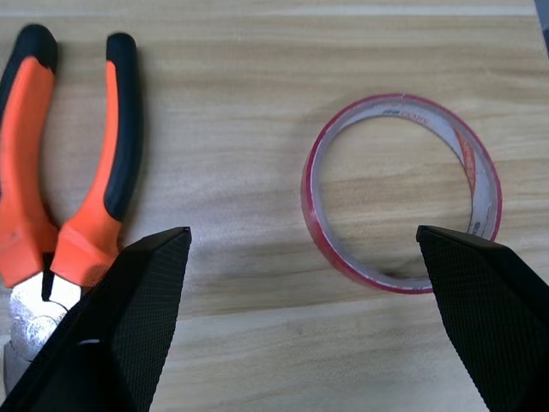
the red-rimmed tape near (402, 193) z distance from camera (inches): 6.3
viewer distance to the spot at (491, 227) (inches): 6.1
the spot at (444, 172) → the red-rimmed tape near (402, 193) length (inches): 1.0
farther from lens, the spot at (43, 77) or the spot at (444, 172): spot at (444, 172)
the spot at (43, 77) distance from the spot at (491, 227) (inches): 8.2
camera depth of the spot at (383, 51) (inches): 7.0
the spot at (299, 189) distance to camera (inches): 6.1
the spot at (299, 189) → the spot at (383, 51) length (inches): 3.5
